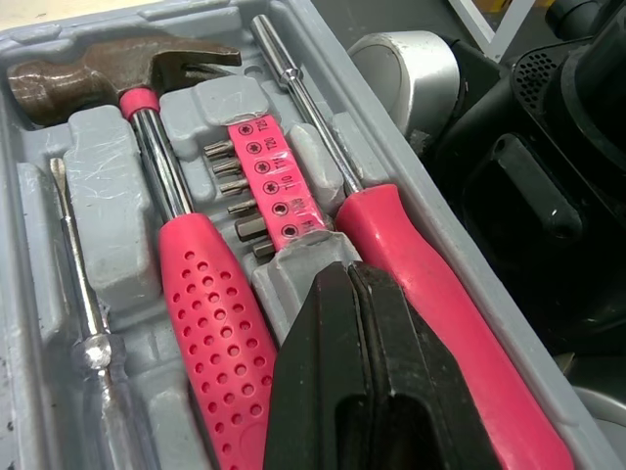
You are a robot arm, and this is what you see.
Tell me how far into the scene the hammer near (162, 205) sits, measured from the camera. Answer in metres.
0.112 metres from the camera.

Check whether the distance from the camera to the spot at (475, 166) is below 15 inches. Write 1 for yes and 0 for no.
1

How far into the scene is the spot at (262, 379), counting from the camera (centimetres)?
9.1 centimetres from the camera.

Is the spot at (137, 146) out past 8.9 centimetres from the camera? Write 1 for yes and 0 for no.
1

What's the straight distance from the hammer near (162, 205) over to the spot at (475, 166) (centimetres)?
Roughly 16.4 centimetres.

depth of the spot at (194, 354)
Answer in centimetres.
Maybe 9.1 centimetres.

